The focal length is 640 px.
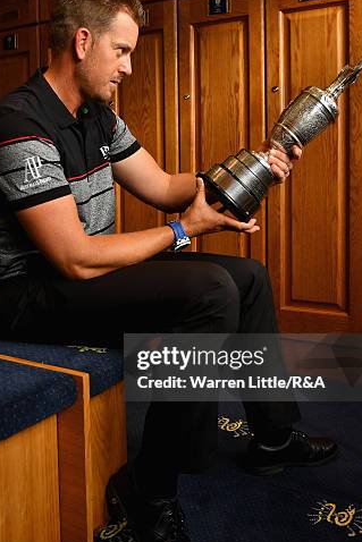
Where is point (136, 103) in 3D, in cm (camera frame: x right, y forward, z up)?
(-20, 284, 76)

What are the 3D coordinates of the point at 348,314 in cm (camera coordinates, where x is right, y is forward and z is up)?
(64, 243, -17)

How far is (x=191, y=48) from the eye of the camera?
2664 millimetres

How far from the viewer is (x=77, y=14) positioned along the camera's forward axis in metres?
1.52

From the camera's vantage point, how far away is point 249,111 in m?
2.57

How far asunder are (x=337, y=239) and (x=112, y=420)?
1344mm

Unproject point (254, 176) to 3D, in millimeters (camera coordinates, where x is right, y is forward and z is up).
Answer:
(185, 1586, 237)

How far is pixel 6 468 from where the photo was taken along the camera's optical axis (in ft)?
3.56

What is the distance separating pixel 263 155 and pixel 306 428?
35.0 inches

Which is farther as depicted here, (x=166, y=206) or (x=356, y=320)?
(x=356, y=320)

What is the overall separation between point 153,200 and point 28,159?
643 millimetres

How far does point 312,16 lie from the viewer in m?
2.38

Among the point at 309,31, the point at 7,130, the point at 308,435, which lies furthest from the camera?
the point at 309,31

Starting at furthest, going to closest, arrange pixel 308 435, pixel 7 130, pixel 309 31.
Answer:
pixel 309 31, pixel 308 435, pixel 7 130

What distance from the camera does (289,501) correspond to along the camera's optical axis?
1.56 metres

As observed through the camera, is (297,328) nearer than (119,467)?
No

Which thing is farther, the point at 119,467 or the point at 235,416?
the point at 235,416

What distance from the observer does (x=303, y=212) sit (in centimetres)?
250

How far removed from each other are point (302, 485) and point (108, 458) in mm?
530

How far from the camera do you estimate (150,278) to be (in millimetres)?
1387

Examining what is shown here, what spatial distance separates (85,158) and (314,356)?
140 cm

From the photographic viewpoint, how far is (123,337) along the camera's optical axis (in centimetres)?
143

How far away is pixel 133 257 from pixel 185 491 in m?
0.62
